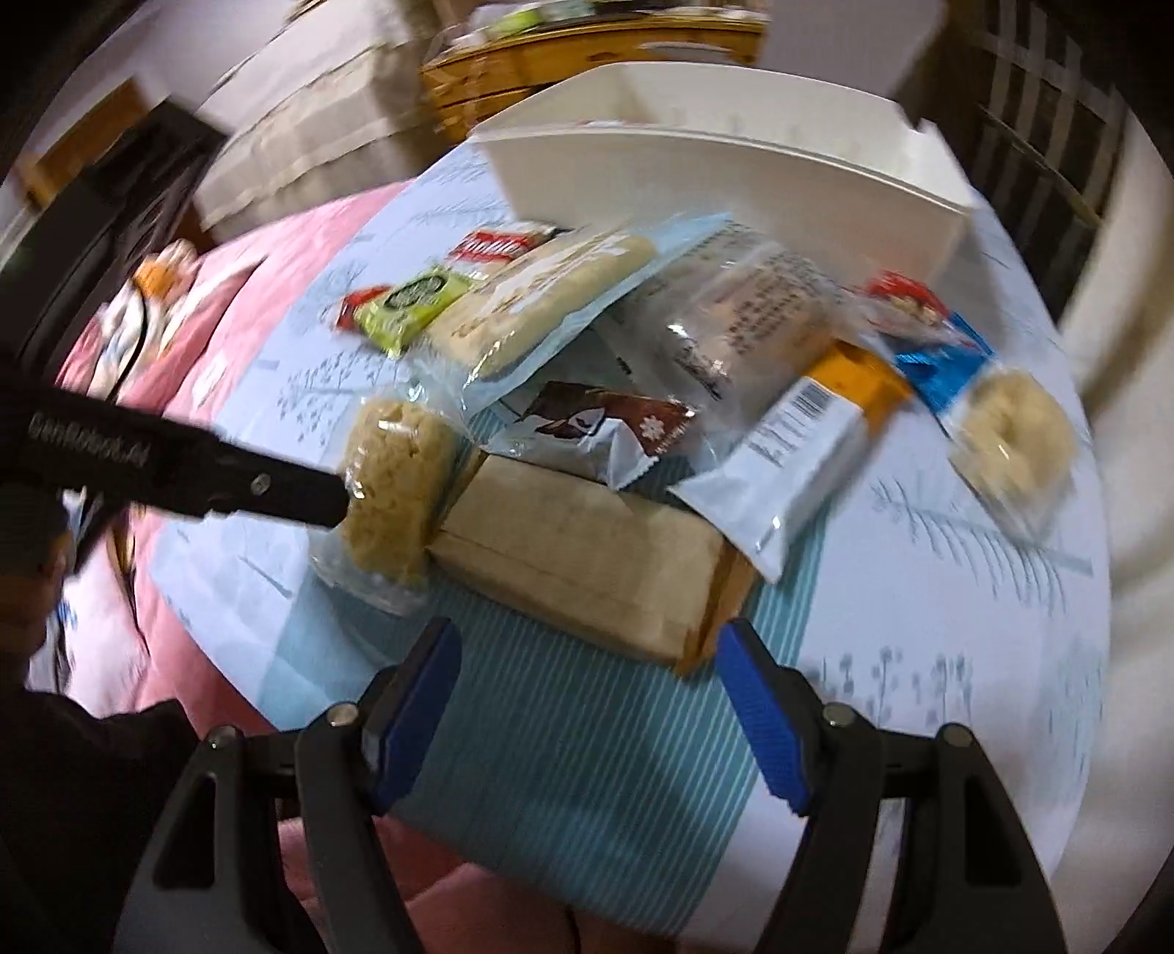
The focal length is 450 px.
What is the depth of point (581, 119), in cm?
30.2
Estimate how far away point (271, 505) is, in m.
0.110
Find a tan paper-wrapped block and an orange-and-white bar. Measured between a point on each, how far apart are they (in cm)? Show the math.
Tan paper-wrapped block: at (588, 551), depth ~ 17.4 cm
Orange-and-white bar: at (808, 448), depth ~ 16.8 cm
Offset across the image ~ 9.8 cm
Depth offset = 17.4 - 16.8 = 0.6 cm
Total distance = sqrt(offset across the image**2 + depth offset**2) = sqrt(9.8**2 + 0.6**2) = 9.8 cm
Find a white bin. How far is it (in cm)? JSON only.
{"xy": [734, 177], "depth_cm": 18.4}
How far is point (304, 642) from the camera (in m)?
0.196
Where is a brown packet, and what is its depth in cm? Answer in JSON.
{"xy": [610, 426], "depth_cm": 18.0}
